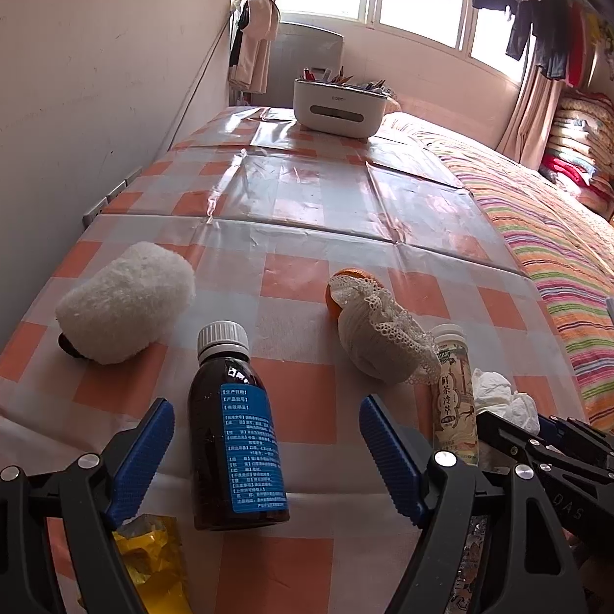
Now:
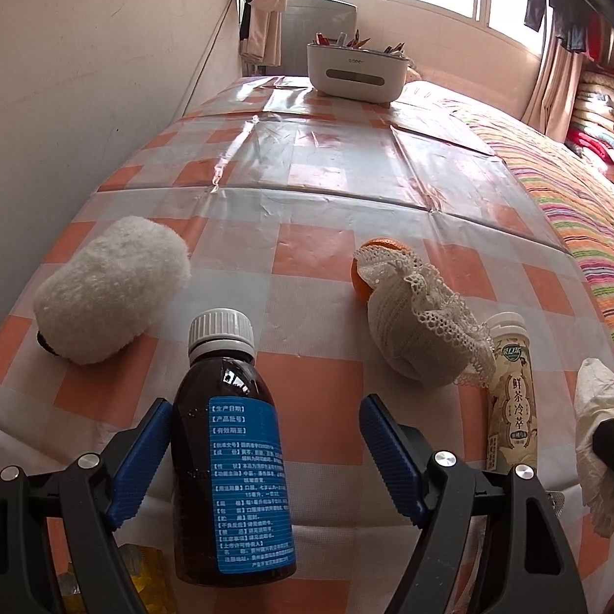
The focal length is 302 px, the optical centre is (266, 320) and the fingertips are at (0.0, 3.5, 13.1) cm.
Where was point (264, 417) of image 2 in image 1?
[261, 401]
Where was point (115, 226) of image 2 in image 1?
[132, 249]
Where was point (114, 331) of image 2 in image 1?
[135, 337]
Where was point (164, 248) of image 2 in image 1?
[177, 272]
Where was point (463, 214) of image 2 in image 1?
[425, 244]
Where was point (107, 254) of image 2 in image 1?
[130, 273]
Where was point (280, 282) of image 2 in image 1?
[267, 303]
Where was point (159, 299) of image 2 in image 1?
[172, 313]
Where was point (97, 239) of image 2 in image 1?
[118, 260]
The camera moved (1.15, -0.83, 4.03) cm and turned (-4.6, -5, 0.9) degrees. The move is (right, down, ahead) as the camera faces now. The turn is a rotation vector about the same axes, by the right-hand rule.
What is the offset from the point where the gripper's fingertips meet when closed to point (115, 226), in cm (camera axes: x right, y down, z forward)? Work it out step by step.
Same point in image 1: (132, 249)
Lens distortion: too large to triangulate
Depth by eye ≈ 15.8 cm
Right of the camera ≈ -9.1 cm
Down from the camera ≈ -5.6 cm
From the fingertips = (right, down, depth) - fingertips = (-9.1, -5.6, 15.8) - (0.0, 3.5, 13.1) = (-9.1, -9.1, 2.7) cm
Between the fingers? no
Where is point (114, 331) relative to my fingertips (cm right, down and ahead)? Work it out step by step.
Same point in image 1: (135, 337)
Lens distortion: large, but it has little effect on this depth
With the camera's turn undone = (135, 337) rotated by (4.6, 5, -0.9) degrees = (166, 314)
Parallax in x = 166 - 114 = 52 px
Pixels from centre = 166 - 266 = -100 px
Depth = (focal length · move right - pixels from centre · move ahead) / parallax = (302 · 1.15 - (-100) · 4.03) / 52 = (347.3 - (-403)) / 52 = 750.3 / 52 = 14.4 cm
Right of the camera ≈ -8.0 cm
Down from the camera ≈ 0.6 cm
From the fingertips = (right, down, depth) - fingertips = (-8.0, 0.6, 14.4) - (0.0, 3.5, 13.1) = (-8.0, -2.9, 1.3) cm
Between the fingers? no
